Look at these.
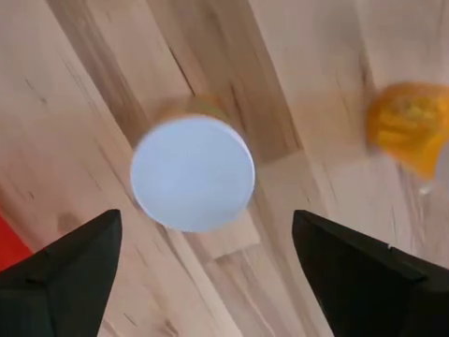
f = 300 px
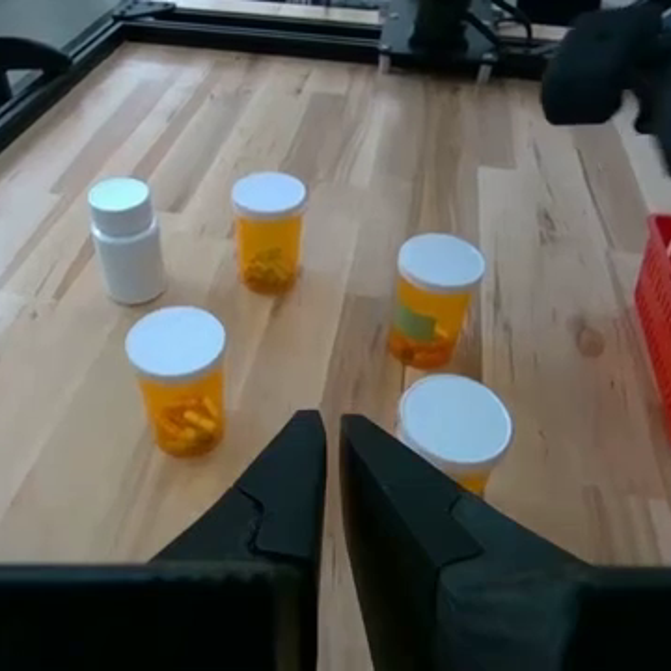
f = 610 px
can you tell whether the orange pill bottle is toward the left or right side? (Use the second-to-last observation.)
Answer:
Right.
